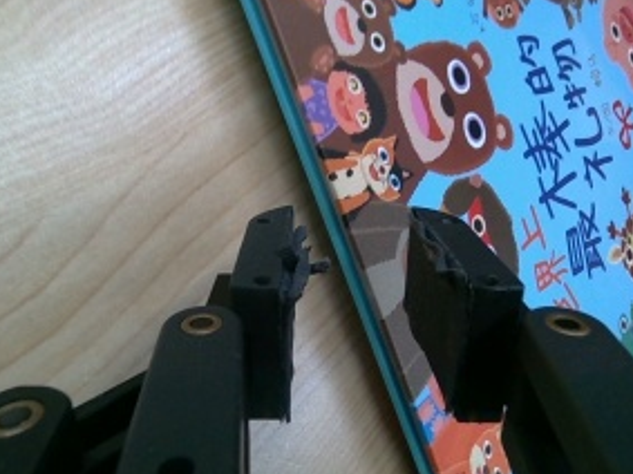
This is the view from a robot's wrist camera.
**Is the spot at <388, 276> farther from the camera than the picture book seen at <546, 184>? Write 1 for yes and 0 for no.**
0

**How do the spot at <59, 19> and the spot at <338, 300> compare, which is closer to the camera?**
the spot at <59, 19>

**Distance of the spot at <193, 153> from the lens? A rough figure will do.**
5 in

**What is the true 3D distance from the picture book seen at <546, 184> to the spot at <229, 7>? A rough figure will do.**
5 in

